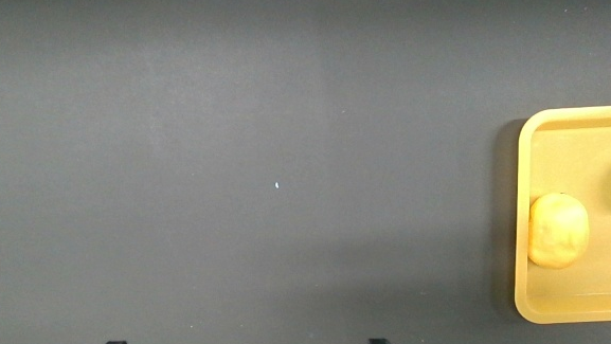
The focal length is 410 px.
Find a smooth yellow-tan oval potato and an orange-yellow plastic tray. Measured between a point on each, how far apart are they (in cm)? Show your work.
Smooth yellow-tan oval potato: at (558, 220), depth ≈ 47.0 cm
Orange-yellow plastic tray: at (564, 143), depth ≈ 50.4 cm
Offset in the image plane ≈ 10.0 cm
Depth offset = 50.4 − 47.0 = 3.4 cm
Straight-line distance = √(offset in the image plane² + depth offset²) = √(10.0² + 3.4²) = 10.6 cm
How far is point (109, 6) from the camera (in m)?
0.493
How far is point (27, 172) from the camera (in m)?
0.520
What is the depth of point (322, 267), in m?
0.533
